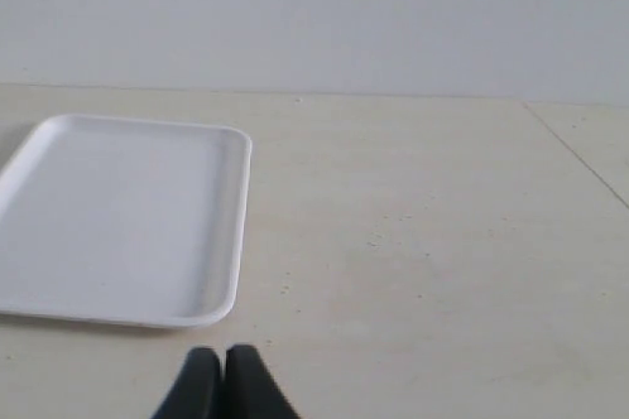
the tray at pixel [110, 220] ahead of fingertips along the gripper's axis	33.8 cm
fingertip-to-tray at pixel [110, 220] lateral offset	left 8.3 cm
